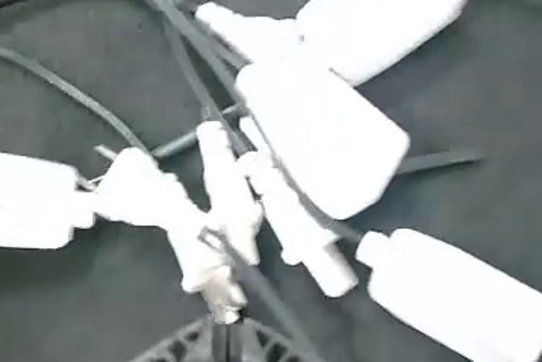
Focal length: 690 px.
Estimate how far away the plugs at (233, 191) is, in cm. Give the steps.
Actual size ≈ 1.4 cm
Endpoints: (209, 196), (250, 189)
Size in pixels = √((250 - 209)² + (196 - 189)²) = 42 px
Depth = focal length × actual size / size in pixels = 690 × 1.4 / 42 = 23.0 cm
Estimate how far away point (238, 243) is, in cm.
22.1
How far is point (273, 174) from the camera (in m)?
0.221
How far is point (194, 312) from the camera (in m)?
0.229
